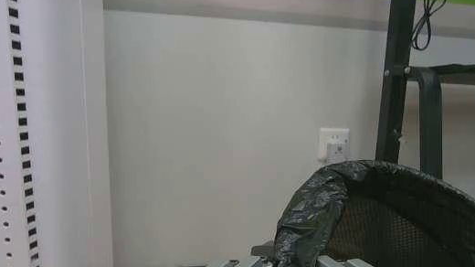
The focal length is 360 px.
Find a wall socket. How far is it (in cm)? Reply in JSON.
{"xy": [333, 139], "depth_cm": 95.9}
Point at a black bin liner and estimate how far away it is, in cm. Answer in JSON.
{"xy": [388, 215], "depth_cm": 28.4}
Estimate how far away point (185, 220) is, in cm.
93.5
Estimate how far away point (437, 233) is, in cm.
28.2
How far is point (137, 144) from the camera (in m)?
0.871
